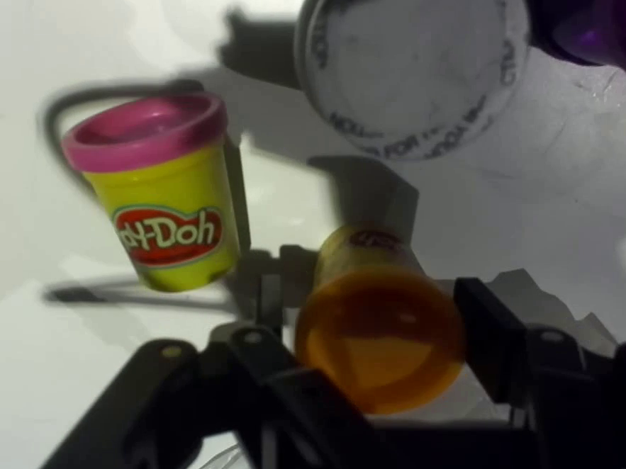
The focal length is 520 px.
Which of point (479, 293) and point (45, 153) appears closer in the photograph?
point (479, 293)

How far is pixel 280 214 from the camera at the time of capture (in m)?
0.200

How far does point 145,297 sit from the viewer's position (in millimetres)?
216

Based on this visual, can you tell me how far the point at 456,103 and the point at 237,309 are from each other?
0.143m

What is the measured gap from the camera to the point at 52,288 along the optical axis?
0.215 m

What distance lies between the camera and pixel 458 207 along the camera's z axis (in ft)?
0.650

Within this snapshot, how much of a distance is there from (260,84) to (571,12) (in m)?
0.095

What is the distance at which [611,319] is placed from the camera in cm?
21.7

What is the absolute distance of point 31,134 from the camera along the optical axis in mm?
188

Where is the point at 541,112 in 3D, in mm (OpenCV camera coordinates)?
(77, -42, 184)

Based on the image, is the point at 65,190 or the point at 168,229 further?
the point at 65,190

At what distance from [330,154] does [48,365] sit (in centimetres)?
16.1

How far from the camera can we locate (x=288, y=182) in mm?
195

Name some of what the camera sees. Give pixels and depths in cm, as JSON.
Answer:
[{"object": "orange-lidded tub", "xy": [378, 338], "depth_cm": 15.5}]

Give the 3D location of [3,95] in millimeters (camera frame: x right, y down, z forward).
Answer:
(-113, -51, 183)

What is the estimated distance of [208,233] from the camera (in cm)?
16.4

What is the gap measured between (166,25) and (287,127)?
53 mm

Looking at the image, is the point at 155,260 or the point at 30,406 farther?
the point at 30,406
